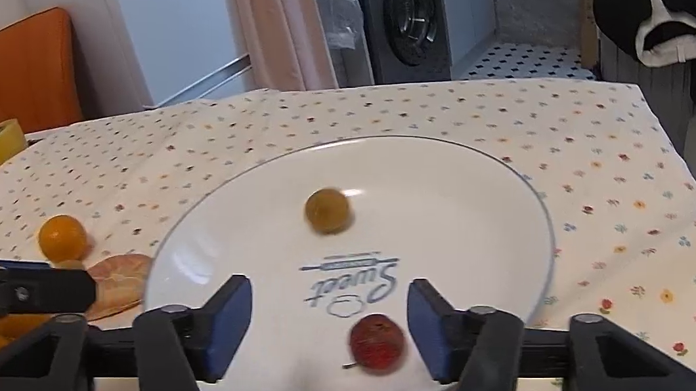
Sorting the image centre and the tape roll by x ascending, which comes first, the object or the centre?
The object.
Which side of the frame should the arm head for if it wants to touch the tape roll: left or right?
Left.
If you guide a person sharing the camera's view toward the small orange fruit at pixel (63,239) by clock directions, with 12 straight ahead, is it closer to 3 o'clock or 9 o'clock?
9 o'clock.
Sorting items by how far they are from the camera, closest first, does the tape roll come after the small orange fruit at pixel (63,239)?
Yes.
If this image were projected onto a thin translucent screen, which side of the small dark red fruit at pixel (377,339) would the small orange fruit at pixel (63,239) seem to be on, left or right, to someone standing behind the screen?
Right.
